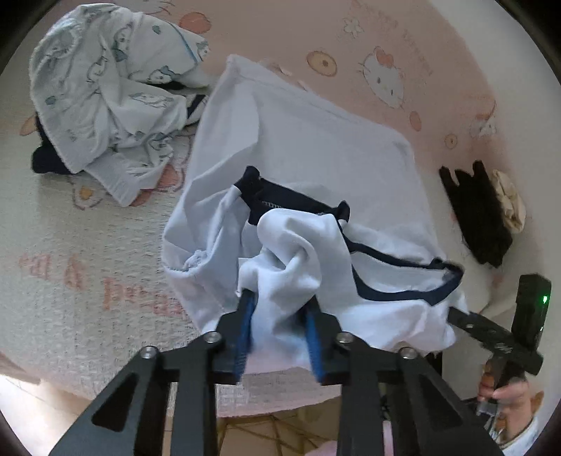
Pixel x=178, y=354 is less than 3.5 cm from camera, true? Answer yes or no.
no
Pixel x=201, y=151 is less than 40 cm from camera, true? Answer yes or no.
yes
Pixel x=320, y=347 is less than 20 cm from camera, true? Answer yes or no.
yes
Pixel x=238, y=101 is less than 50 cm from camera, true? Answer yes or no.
yes
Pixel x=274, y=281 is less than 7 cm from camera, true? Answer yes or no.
no
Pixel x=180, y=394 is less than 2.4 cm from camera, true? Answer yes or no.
no
